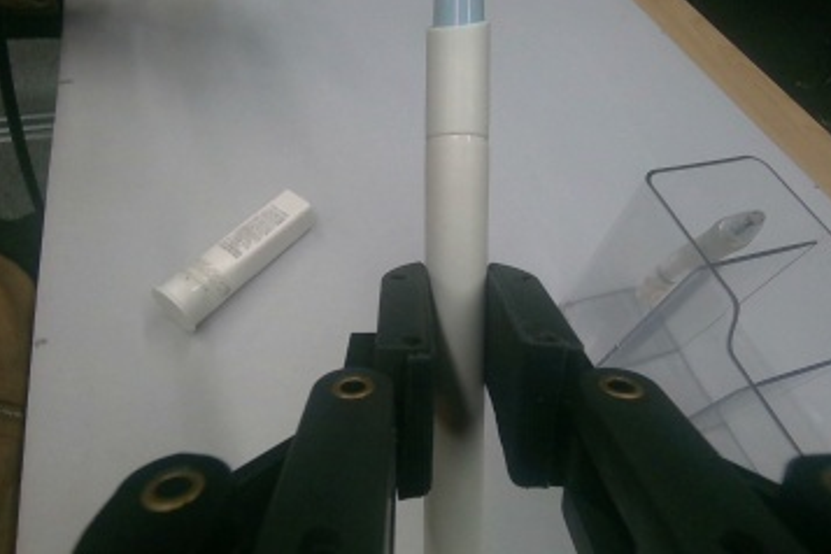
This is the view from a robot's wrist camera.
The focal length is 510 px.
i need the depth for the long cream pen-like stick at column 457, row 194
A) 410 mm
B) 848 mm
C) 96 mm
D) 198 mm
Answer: C) 96 mm
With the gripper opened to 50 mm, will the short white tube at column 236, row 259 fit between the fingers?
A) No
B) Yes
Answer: B) Yes
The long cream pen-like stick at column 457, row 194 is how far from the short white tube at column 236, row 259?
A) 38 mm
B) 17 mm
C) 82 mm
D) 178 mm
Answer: D) 178 mm
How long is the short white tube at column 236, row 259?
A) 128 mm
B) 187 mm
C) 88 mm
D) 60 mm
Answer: C) 88 mm
